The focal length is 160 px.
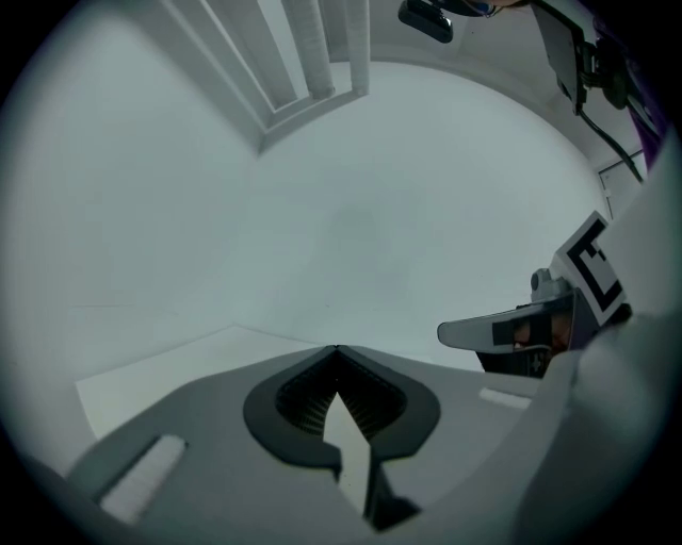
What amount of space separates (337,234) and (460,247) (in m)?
0.488

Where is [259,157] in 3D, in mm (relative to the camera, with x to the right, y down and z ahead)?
(-412, -577, 660)

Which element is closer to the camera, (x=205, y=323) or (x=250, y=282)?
(x=205, y=323)

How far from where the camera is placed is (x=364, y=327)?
0.570 m

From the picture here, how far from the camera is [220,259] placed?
540 millimetres

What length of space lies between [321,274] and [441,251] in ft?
1.528

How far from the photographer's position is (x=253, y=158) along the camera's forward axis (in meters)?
0.634

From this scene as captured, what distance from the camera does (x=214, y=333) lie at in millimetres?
505

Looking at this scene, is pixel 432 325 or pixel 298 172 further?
pixel 298 172

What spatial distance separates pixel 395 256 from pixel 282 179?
0.583m

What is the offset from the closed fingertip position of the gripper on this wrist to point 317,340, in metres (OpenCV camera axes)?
(-0.101, 0.214, 0.476)

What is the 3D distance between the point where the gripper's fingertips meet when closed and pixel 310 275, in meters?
0.507

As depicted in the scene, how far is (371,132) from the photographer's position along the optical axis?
60.3cm

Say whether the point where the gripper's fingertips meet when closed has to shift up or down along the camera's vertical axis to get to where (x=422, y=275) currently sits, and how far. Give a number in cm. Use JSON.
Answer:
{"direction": "up", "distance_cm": 3.7}

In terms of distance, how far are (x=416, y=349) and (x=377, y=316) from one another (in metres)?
0.203

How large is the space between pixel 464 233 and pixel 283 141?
931 mm

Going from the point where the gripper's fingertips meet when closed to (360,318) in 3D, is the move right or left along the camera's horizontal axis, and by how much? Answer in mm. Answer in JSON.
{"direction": "right", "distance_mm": 64}

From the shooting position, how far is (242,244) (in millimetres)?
638

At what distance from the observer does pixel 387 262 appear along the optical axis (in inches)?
22.53

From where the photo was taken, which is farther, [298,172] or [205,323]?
[298,172]

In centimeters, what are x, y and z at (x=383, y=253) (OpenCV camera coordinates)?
(15.3, -6.2, 57.5)

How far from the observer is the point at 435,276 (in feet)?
1.804

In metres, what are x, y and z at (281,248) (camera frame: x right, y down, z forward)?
(-0.237, -0.089, 0.618)

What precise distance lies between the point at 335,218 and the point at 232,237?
0.440 meters

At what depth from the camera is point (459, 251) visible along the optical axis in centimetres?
54.1
